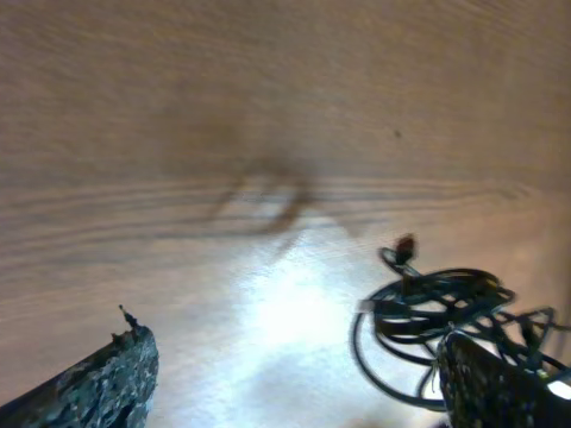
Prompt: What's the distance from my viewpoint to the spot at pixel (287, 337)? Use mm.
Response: 289 mm

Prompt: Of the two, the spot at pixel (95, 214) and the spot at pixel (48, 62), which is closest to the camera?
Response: the spot at pixel (48, 62)

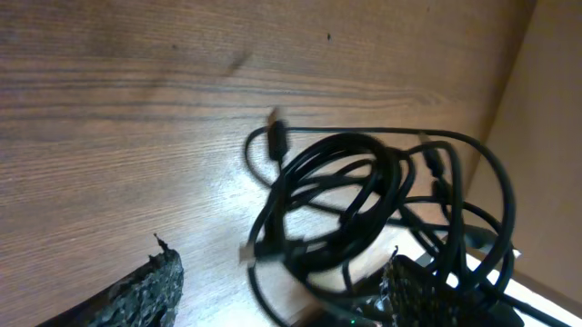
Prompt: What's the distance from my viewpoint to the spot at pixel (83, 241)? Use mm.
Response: 187 mm

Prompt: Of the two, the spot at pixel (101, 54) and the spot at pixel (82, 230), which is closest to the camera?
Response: the spot at pixel (101, 54)

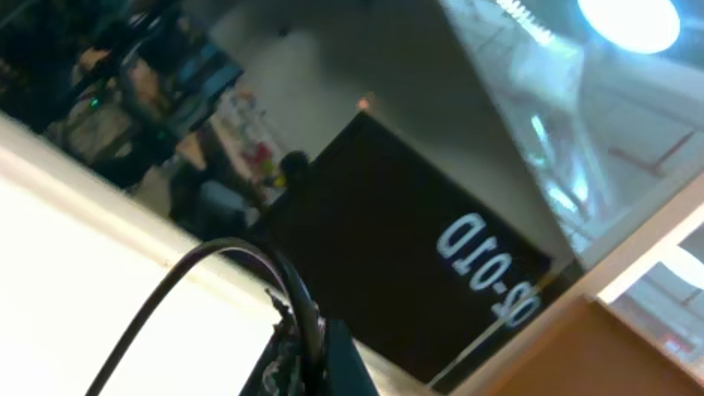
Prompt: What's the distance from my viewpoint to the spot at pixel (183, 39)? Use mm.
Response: 493 mm

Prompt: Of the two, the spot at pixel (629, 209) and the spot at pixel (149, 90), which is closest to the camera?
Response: the spot at pixel (149, 90)

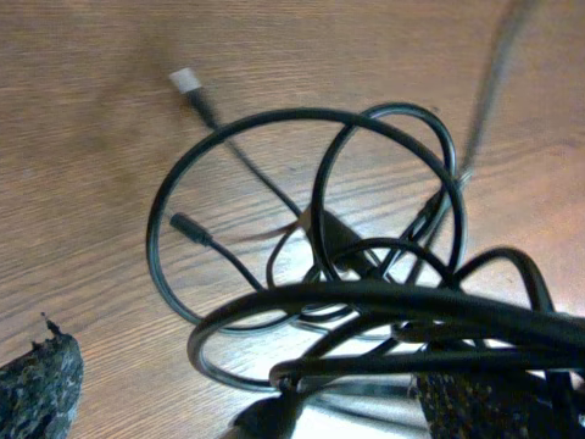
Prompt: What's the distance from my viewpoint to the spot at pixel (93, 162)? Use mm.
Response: 182 mm

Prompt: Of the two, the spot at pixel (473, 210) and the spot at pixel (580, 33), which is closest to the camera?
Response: the spot at pixel (473, 210)

